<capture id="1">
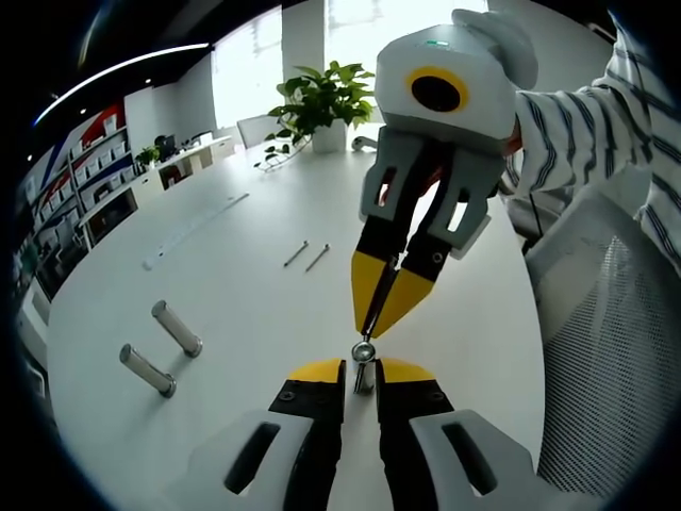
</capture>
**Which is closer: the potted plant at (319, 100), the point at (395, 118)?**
the point at (395, 118)

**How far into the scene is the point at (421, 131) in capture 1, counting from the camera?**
~12 cm

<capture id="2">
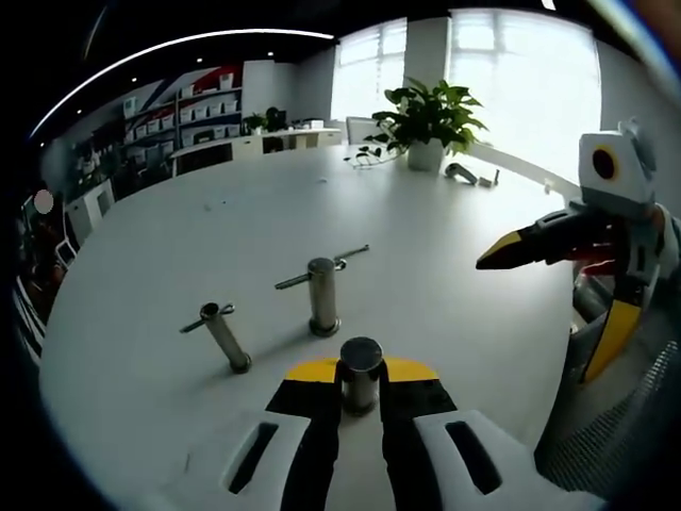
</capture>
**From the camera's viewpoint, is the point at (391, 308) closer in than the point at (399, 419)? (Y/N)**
N

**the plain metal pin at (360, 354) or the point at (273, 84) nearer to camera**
the plain metal pin at (360, 354)

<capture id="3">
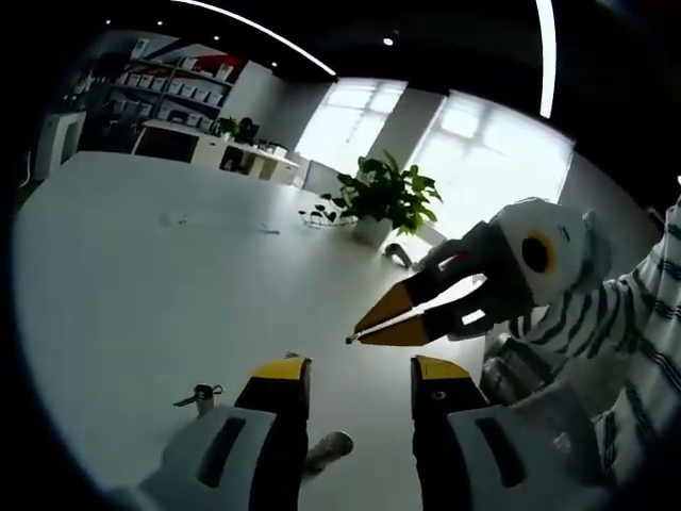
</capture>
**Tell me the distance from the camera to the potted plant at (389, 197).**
~80 cm

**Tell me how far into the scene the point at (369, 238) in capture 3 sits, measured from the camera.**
~87 cm

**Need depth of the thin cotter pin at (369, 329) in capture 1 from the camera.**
~13 cm

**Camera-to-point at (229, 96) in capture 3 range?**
~338 cm

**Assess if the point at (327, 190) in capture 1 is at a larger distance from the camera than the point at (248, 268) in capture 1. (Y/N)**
Y

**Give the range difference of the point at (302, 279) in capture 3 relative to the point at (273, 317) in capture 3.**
~13 cm

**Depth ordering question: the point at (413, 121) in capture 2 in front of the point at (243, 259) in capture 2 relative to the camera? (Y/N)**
N

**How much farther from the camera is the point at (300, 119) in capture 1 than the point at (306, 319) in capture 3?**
33 cm

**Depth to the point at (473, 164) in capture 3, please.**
~217 cm

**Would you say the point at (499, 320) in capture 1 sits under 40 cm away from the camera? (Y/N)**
Y

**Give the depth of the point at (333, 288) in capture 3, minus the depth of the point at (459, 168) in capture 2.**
-25 cm

